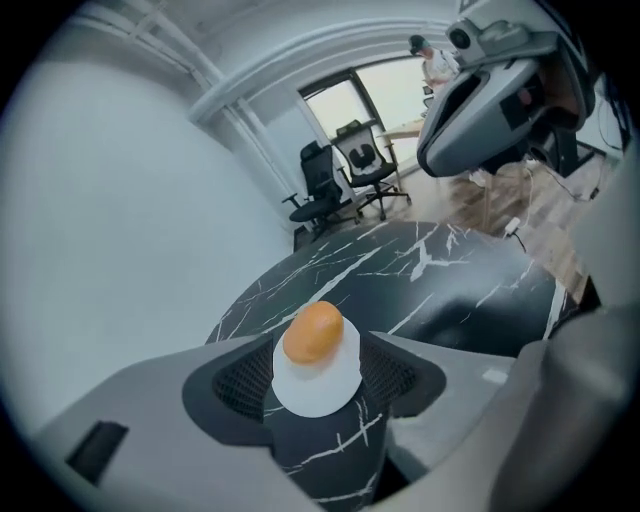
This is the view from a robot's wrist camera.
the plate vs point (288, 370) nearer = The plate.
point-to-point distance point (418, 229)–the food @ (312, 332) = 0.279 m.
est. distance point (300, 127) to point (454, 197) = 1.976 m.
